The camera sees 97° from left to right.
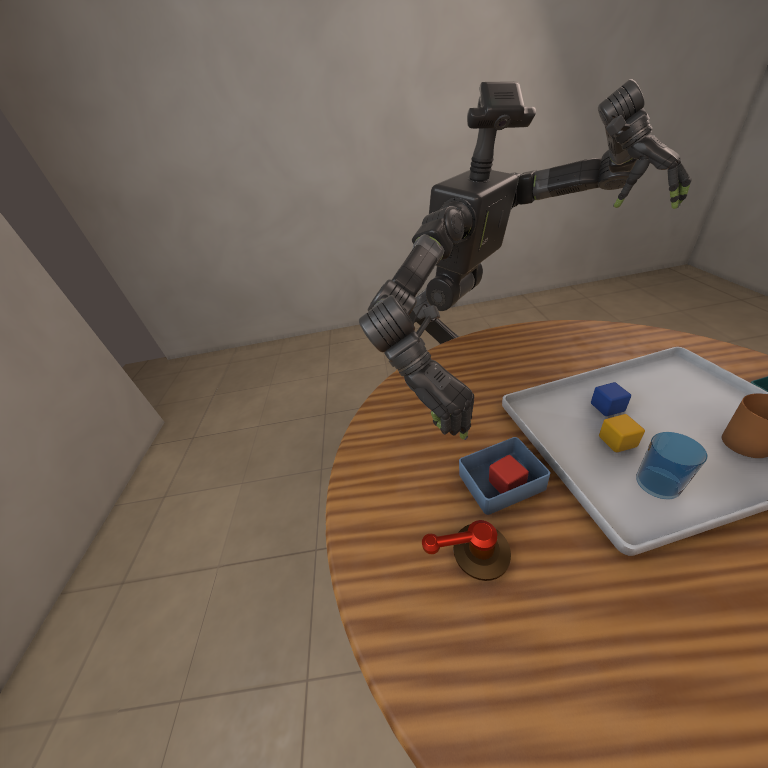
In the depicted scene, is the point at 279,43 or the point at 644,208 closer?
the point at 279,43

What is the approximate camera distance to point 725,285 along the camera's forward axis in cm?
239.8

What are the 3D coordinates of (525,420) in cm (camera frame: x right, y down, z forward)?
(31.6, 8.2, 75.0)

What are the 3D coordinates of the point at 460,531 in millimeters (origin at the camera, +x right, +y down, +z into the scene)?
(131, 252, 573)

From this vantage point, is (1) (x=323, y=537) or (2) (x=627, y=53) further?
(2) (x=627, y=53)

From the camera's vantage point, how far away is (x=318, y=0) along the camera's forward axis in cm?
168.2

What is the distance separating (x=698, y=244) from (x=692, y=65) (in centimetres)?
119.7

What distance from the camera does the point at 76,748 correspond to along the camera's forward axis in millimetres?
987

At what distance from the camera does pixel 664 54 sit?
1.930m

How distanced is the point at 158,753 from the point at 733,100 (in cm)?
414.3

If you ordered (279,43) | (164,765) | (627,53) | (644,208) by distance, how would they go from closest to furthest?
(164,765) → (279,43) → (627,53) → (644,208)

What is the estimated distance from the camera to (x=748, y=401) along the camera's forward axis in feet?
1.985

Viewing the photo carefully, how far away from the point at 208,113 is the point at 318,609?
2550 mm

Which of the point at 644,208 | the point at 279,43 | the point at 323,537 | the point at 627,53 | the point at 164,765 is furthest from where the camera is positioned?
the point at 644,208

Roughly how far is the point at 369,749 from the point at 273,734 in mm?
278

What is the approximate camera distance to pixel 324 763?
887 mm

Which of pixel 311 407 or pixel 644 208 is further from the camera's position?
pixel 644 208

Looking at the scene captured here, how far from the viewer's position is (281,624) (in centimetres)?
115.6

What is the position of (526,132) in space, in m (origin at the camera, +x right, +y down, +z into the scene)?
(0.889, -1.569, 2.095)

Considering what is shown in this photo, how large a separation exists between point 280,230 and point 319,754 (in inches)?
99.96

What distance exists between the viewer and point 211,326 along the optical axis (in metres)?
2.681

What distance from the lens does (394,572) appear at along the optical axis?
0.548m

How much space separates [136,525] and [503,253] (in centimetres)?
281.3
